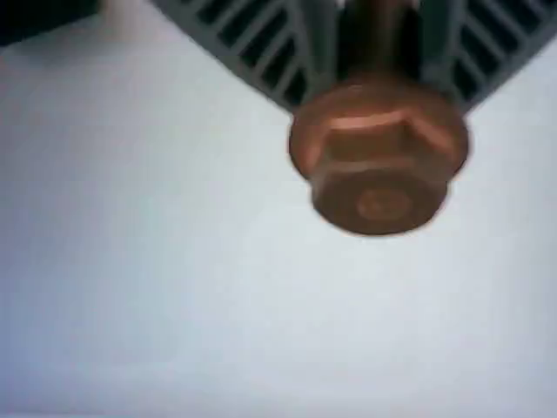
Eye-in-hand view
<question>Work out how far the copper hex-head bolt @ (379, 156) is from the camera's viewpoint. Report lengths in centimeters.</question>
<answer>Depth: 5.9 cm.</answer>
<question>Could you estimate how far the point at (135, 37) is from the camera? Report lengths in centimeters.</question>
<answer>Depth: 25.1 cm.</answer>
<question>How far back from the lens is the point at (48, 242)? Report lengths in centimeters.</question>
<answer>The depth is 24.2 cm.</answer>
<question>Tell me the distance from the camera to the point at (36, 371). Report lengths in centimeters.</question>
<answer>Approximately 23.5 cm.</answer>
<question>which is nearer, the point at (215, 273) or the point at (387, 90)</question>
<answer>The point at (387, 90), it seems.</answer>
